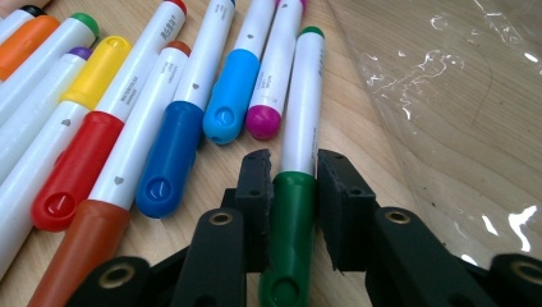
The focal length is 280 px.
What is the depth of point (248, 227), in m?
0.071
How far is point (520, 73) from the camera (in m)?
0.147
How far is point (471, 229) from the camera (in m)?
0.106
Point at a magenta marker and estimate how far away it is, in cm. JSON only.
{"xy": [266, 106], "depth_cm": 11.7}
